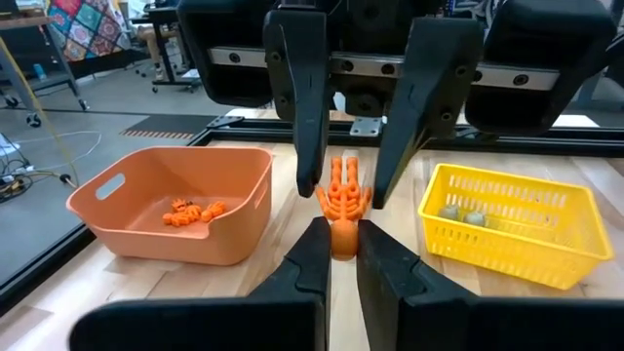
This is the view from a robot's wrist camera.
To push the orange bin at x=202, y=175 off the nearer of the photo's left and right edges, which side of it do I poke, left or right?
right
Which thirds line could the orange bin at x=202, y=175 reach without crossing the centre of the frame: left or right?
left
